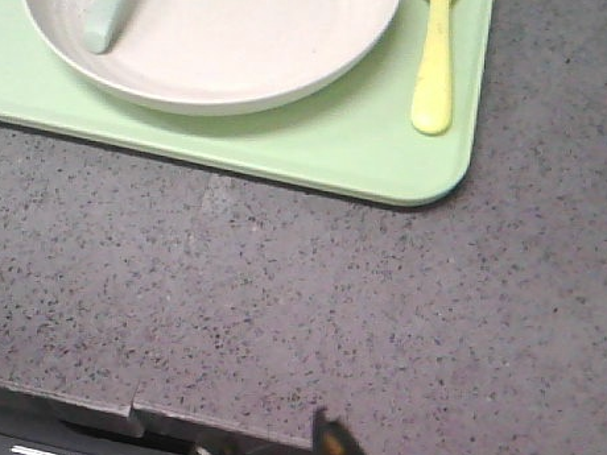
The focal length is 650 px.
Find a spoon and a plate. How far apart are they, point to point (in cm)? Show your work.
Spoon: pixel (432, 94), depth ≈ 37.2 cm
Plate: pixel (191, 57), depth ≈ 38.7 cm
Offset across the image ≈ 14.1 cm
Depth offset = 38.7 - 37.2 = 1.5 cm
Distance = √(offset across the image² + depth offset²) = √(14.1² + 1.5²) = 14.2 cm
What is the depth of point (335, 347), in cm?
30.7
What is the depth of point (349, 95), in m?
0.38
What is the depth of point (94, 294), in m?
0.32
